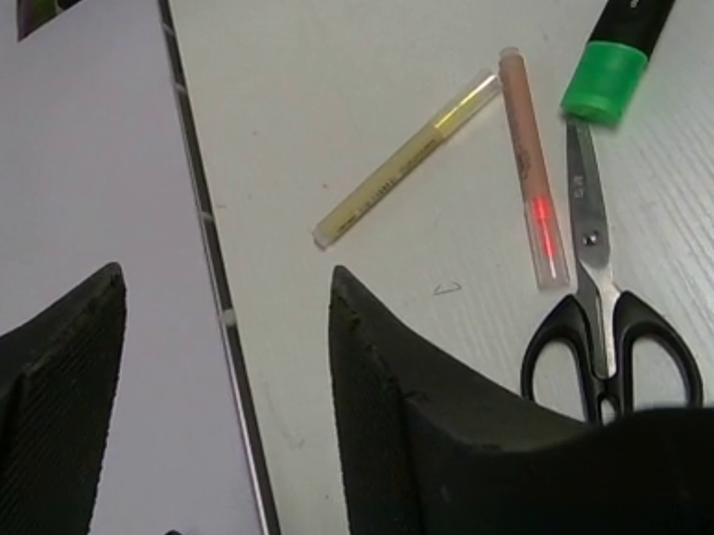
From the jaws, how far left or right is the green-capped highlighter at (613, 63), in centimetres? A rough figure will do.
16 centimetres to the right
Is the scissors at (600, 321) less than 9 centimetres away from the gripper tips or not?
No
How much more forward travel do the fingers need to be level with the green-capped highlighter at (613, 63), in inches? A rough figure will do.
7 inches
